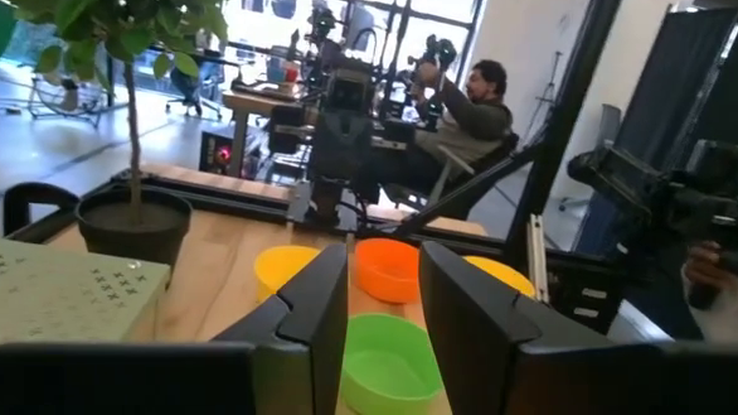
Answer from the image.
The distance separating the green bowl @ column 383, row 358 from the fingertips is 38.5 cm.
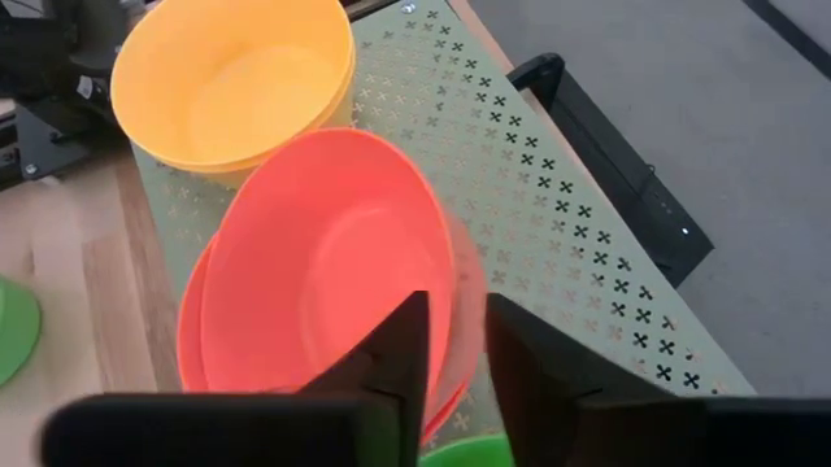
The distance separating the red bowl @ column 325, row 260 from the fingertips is 9.9 cm.
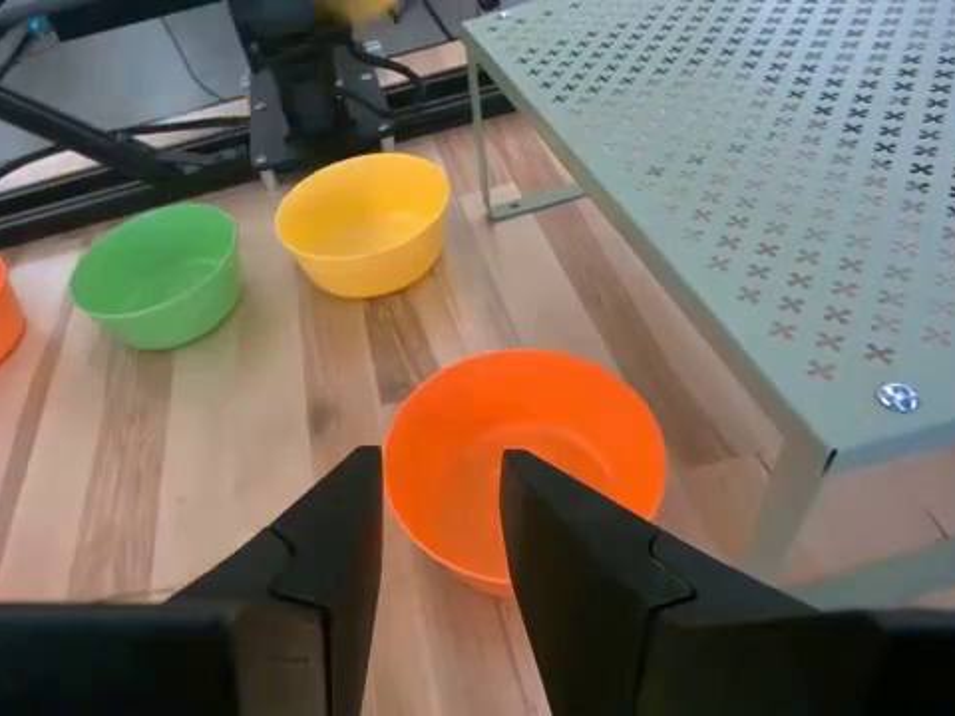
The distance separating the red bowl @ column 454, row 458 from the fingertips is 22.2 cm.
